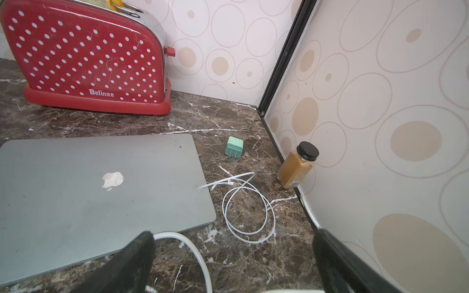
How much more must the gripper move forward for its fingers to be level with the brown bottle at (298,166)? Tell me briefly. 8.9 in in the pointing direction.
How much more must the gripper move forward for its fingers to be level with the green adapter at (234,147)? Tell me briefly. 11.5 in in the pointing direction.
Which way is the brown bottle at (298,166) from the gripper, left or right? Tell me briefly. Right, as far as I can tell.
